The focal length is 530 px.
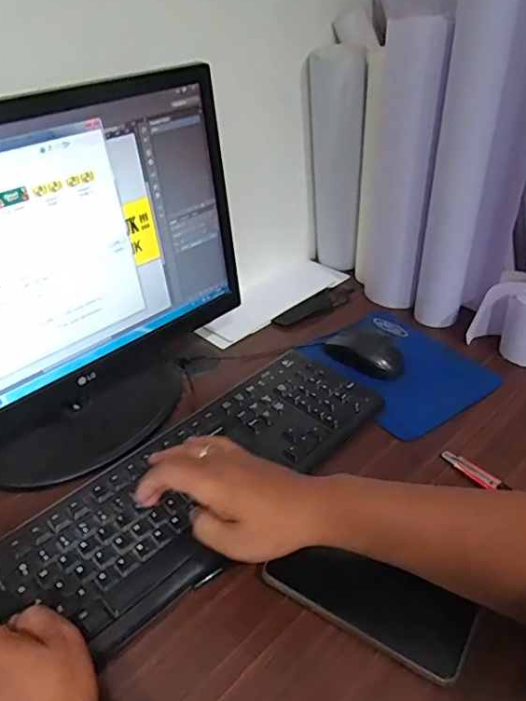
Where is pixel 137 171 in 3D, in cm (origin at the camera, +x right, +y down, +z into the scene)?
(-12.2, -17.4, 52.4)

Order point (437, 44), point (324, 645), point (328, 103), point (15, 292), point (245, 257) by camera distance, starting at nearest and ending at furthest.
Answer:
point (324, 645), point (15, 292), point (437, 44), point (328, 103), point (245, 257)

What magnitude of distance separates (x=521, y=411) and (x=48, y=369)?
51.0 cm

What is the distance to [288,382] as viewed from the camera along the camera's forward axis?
637mm

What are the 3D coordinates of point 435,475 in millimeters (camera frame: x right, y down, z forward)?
(178, 130, 548)

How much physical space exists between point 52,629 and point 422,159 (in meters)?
0.647

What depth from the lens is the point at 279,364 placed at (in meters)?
0.671

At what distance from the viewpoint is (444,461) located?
0.550m

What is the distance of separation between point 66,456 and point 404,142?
0.574 metres

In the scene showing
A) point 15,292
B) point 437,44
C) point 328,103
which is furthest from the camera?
point 328,103

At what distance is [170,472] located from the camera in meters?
0.412

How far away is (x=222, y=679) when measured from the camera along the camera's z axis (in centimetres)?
39.5

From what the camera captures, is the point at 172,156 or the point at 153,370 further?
the point at 153,370

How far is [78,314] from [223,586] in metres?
0.290

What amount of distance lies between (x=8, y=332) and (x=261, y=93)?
1.841ft

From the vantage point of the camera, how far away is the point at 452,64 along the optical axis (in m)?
0.607

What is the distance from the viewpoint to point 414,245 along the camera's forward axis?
74.9 cm

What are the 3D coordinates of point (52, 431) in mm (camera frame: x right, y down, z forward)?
(-239, 92, 605)

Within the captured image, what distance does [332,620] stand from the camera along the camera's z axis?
0.417 m

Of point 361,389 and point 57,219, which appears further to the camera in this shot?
point 361,389

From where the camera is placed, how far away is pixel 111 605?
1.396ft

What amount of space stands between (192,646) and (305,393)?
297 mm

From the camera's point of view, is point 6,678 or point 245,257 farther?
point 245,257
